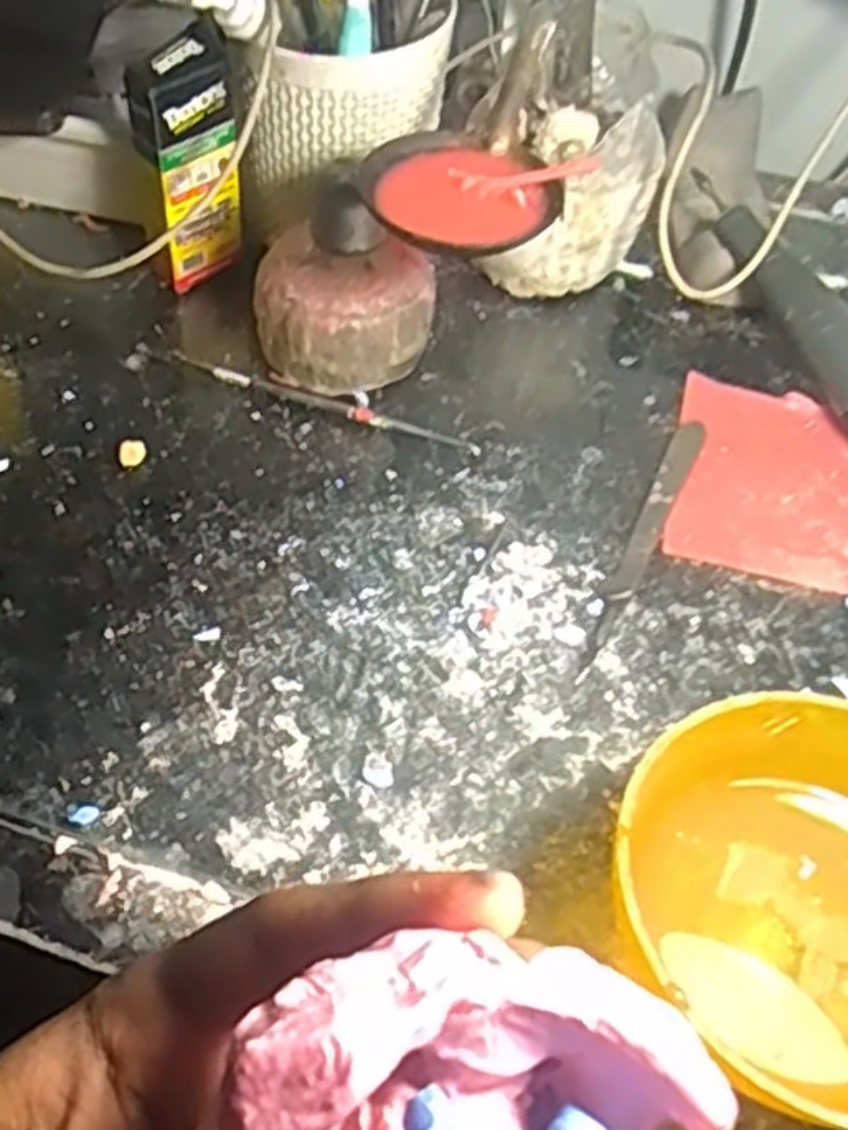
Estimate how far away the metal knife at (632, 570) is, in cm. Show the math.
Edges: (697, 422), (575, 680)
True span across the view ≈ 11.2 cm
Span in the image = sqrt((697 - 575)^2 + (680 - 422)^2) = 285 px
Focal length ≈ 1080 px
Distance = focal length * true span / span in the image = 1080 * 11.2 / 285 = 42.4 cm
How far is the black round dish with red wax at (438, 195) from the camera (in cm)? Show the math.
Edges: (360, 164), (546, 228)
True span across the view ≈ 7.2 cm
Span in the image = sqrt((546 - 360)^2 + (228 - 164)^2) = 197 px
Distance = focal length * true span / span in the image = 1080 * 7.2 / 197 = 39.5 cm
